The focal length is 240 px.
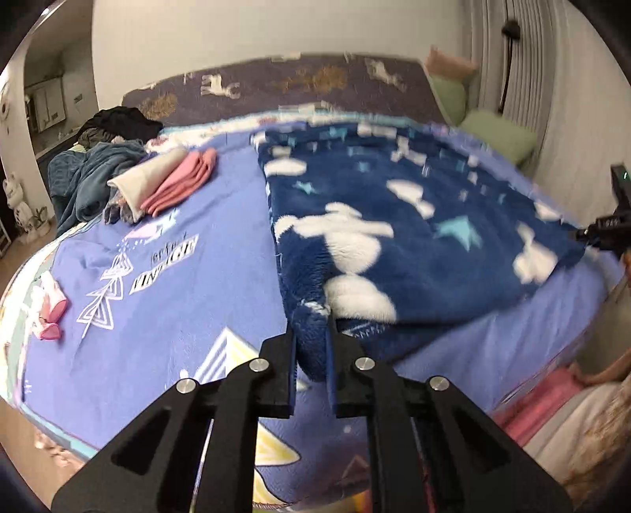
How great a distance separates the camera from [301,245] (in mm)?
157

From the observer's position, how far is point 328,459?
9.7 cm

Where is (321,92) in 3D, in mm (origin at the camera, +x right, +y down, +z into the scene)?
(42, -883, 1103)

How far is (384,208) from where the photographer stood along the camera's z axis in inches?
9.05

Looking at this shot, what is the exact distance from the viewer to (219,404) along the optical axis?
2.17 inches

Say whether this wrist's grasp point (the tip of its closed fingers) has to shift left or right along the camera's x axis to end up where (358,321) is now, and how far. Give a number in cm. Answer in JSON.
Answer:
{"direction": "right", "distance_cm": 2.4}

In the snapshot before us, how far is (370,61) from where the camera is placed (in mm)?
1122

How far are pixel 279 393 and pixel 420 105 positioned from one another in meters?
1.56

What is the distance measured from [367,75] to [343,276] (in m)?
1.50

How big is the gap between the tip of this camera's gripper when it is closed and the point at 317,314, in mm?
22

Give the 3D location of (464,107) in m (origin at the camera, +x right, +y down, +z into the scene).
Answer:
(1.094, -1.078, 1.258)

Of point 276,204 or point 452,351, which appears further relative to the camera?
point 276,204

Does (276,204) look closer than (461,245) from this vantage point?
No

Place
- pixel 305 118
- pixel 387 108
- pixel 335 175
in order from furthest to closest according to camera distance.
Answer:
pixel 387 108, pixel 305 118, pixel 335 175

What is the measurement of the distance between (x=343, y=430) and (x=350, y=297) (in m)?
0.07

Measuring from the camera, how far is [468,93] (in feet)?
4.05

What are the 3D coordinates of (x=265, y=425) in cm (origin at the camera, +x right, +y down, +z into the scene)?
(-2.8, 9.9, 11.5)

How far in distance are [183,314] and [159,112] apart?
1.42 meters

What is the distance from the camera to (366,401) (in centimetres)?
6.3

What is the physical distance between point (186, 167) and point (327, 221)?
474 millimetres

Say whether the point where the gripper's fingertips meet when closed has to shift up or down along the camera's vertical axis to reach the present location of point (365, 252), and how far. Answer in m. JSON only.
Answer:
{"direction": "up", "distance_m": 0.037}

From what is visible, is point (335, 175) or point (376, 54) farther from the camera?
point (376, 54)

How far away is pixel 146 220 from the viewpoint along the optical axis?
472 millimetres

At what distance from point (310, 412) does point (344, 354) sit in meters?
0.06

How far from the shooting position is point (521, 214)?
0.23m

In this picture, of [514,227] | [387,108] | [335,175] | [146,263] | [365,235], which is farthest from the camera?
[387,108]

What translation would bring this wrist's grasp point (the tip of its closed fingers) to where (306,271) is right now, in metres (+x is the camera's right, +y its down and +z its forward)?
(-0.004, -0.027, 0.004)
